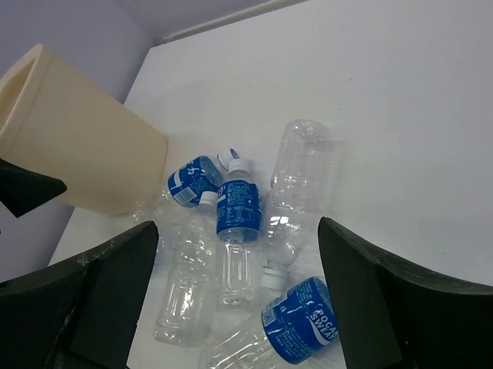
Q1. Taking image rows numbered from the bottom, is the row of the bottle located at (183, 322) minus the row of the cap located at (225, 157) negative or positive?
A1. negative

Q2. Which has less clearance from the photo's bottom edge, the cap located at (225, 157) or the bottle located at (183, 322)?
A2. the bottle

